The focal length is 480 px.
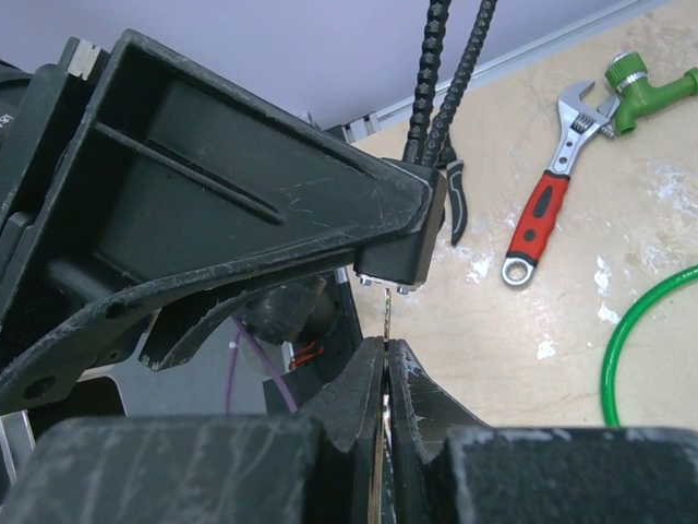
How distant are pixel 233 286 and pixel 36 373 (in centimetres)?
6.1

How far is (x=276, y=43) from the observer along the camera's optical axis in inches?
22.31

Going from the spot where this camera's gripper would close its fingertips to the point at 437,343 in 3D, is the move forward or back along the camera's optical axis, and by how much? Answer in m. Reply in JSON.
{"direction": "forward", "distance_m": 0.348}

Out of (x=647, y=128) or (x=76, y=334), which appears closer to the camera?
(x=76, y=334)

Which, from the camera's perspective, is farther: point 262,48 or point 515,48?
point 515,48

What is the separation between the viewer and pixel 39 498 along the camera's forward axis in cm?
3.1

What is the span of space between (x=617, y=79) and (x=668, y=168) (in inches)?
4.40

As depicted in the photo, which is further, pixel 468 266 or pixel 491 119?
pixel 491 119

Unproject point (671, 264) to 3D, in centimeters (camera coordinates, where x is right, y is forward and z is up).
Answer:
(31.1, 42.7, -0.3)

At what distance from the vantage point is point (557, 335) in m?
0.448

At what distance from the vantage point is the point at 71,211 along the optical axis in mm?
121

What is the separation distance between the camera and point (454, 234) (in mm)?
523

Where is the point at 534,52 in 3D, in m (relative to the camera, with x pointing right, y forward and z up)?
(0.240, 0.590, 0.269)

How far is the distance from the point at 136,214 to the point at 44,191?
2.5 centimetres

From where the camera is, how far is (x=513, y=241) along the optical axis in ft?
1.588

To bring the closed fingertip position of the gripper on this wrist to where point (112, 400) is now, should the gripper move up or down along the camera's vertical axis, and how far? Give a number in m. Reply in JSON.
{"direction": "down", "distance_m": 0.028}

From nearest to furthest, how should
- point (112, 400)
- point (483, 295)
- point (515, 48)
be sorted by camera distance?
point (112, 400) < point (483, 295) < point (515, 48)

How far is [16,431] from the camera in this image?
0.543ft

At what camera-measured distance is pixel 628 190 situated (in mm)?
468

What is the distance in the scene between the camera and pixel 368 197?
0.374 feet

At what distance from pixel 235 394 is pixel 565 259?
0.400m

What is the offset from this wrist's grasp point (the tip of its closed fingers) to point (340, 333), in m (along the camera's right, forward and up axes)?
(-0.020, 0.388, -0.052)

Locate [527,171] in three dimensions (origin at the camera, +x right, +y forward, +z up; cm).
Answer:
(20.2, 52.0, 10.2)

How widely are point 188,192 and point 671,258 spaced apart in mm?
466

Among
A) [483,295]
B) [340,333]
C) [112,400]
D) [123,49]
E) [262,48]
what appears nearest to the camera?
[123,49]

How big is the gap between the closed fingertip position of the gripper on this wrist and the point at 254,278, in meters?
0.052
